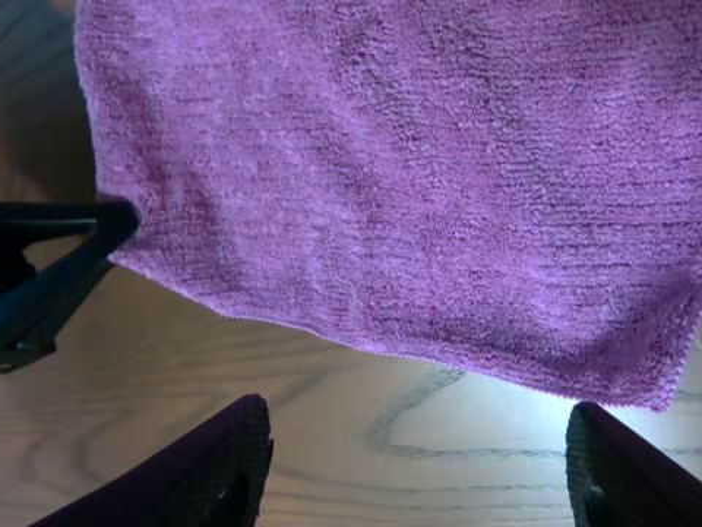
> How far must the end effector travel sideways and vertically to aim directly at the purple cloth seen at [423, 176]?
1: right: 0.2 centimeters, then up: 2.3 centimeters
2: right: 0.2 centimeters, then down: 2.3 centimeters
1
> What distance along the pointing axis separates the jaws from the purple cloth seen at [423, 176]?
1: 11.7 centimeters
2: 38.8 centimeters
3: 21.3 centimeters
4: 6.4 centimeters
1
